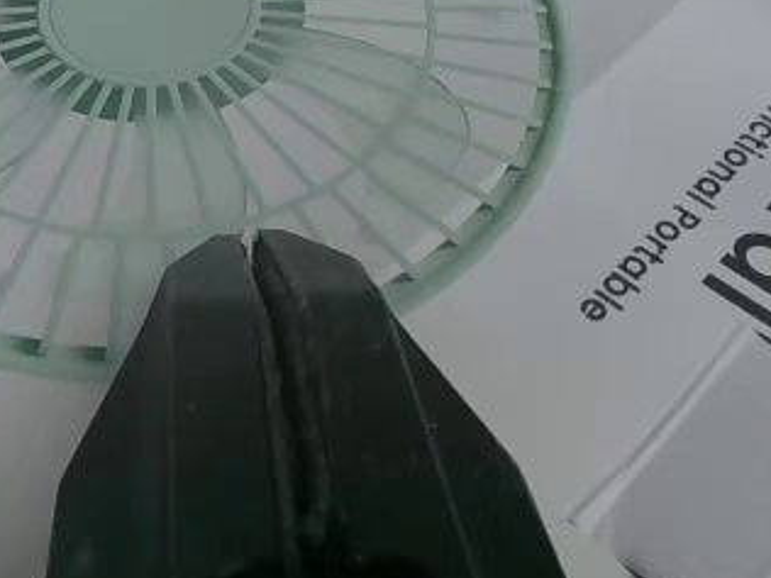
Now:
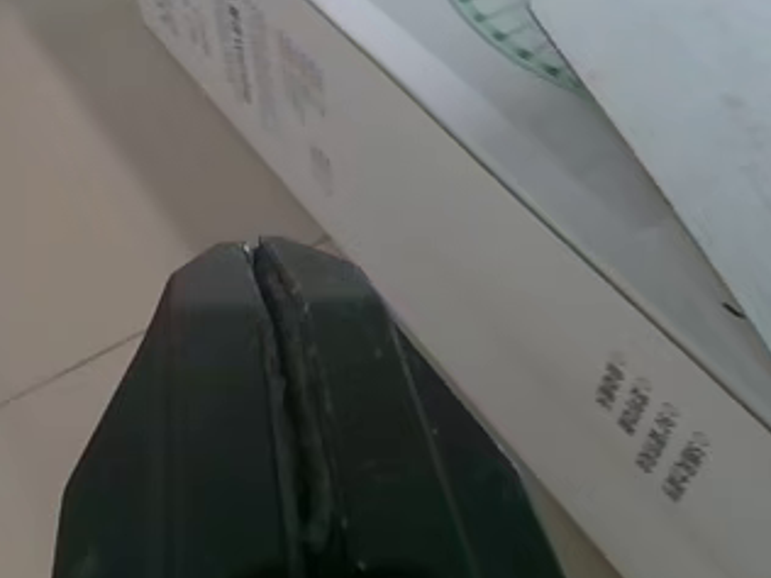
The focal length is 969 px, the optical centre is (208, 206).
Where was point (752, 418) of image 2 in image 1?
out of view
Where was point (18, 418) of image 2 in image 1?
out of view
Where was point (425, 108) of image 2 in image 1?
out of view
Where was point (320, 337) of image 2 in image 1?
on the gripper
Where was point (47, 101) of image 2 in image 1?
out of view
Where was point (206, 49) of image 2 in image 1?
out of view
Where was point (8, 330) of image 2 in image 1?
out of view
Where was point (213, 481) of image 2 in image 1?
on the gripper
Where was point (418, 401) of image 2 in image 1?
on the gripper
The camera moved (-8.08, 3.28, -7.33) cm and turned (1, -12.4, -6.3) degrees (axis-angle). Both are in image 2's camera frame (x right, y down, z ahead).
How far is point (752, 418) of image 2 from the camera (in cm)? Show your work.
Match in image 1: out of view, so can't triangulate
Estimated depth ~ 13.8 cm
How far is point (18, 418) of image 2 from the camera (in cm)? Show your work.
Match in image 1: out of view, so can't triangulate
Estimated depth ~ 24.5 cm
